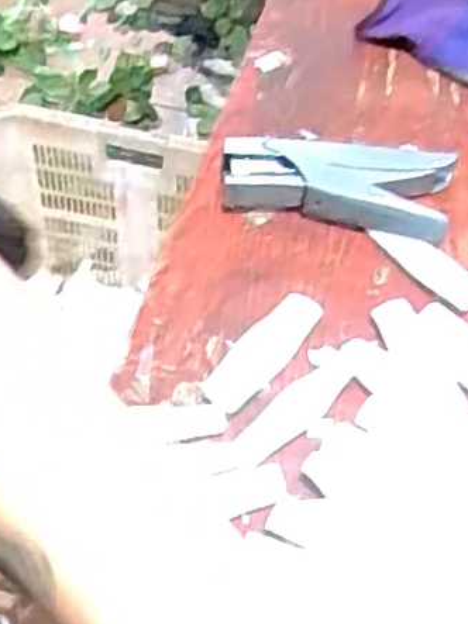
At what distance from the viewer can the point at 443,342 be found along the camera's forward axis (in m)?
0.515

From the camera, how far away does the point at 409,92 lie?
681 mm

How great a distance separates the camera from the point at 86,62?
197.2cm

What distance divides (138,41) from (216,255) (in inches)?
62.67

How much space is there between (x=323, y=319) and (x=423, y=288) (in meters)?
0.070

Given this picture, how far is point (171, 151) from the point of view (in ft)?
4.410

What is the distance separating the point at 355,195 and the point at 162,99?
4.682 ft

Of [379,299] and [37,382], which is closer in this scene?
[37,382]

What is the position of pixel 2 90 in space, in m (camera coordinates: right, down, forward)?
(-0.527, -0.498, 1.989)

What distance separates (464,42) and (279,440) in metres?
0.365

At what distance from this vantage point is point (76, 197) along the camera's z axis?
4.782 feet

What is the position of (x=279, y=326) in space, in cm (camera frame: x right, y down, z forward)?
(2.7, 0.9, 52.2)

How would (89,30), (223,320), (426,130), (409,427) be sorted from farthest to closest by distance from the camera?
(89,30) > (426,130) > (223,320) > (409,427)

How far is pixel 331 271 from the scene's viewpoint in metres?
0.563

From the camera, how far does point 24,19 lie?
2045 mm

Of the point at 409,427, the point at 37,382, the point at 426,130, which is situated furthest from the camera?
the point at 426,130

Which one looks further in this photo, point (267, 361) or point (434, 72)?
point (434, 72)

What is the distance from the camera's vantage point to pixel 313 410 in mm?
490

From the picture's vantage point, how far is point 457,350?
0.512 meters

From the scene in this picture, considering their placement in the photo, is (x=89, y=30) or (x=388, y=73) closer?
(x=388, y=73)

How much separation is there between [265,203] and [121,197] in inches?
34.83

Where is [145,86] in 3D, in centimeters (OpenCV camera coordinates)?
(-19.3, -48.4, 192.2)

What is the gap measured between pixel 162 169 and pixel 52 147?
0.181 metres
